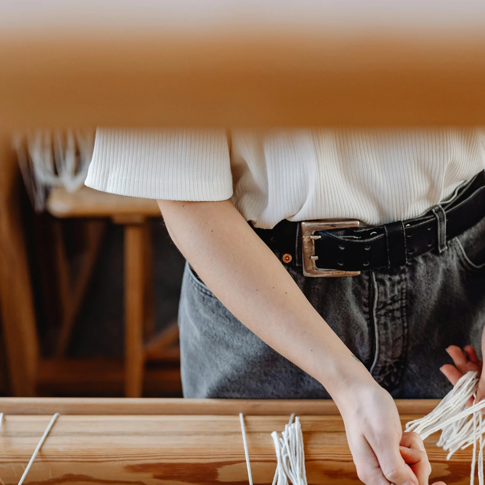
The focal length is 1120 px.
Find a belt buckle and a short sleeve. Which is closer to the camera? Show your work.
Belt buckle: at (309, 247), depth ≈ 158.4 cm
Short sleeve: at (162, 164), depth ≈ 141.8 cm
Compare the depths: 141.8 < 158.4
Closer: short sleeve
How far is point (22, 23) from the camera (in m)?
0.749
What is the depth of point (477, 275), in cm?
174.4
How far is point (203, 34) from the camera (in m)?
0.751
